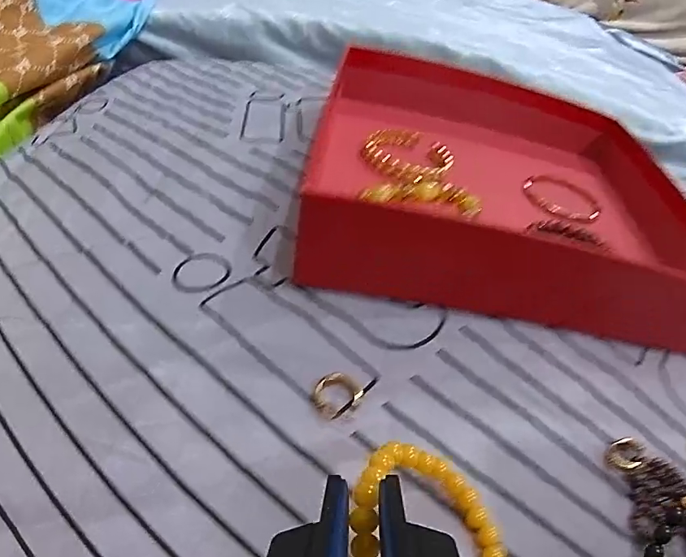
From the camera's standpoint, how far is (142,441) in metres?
0.154

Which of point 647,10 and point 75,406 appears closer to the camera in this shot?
point 75,406

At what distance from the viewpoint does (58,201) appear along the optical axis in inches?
9.75

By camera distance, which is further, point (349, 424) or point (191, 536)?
point (349, 424)

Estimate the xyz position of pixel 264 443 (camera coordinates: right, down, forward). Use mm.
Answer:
(-27, 55, 161)

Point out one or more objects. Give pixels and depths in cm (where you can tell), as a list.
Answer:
- purple bead strand (663, 482)
- red tray (492, 287): 21.1 cm
- yellow bead bracelet (444, 482)

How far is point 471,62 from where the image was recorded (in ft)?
1.647

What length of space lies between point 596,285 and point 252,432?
15.8 cm

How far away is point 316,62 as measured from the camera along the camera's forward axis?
19.94 inches

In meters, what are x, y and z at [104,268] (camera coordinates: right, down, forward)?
(-0.110, -0.008, 0.212)

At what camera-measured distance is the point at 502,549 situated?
141mm

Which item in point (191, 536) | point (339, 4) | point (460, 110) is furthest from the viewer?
point (339, 4)

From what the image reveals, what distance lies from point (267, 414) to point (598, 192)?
1.048 ft

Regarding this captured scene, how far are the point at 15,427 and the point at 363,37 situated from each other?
48.5 cm

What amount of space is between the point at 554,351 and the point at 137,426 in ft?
0.591

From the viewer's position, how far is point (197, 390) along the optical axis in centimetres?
17.3

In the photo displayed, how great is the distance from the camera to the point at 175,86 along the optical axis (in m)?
0.390

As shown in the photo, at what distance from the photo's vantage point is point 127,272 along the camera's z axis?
0.213 m
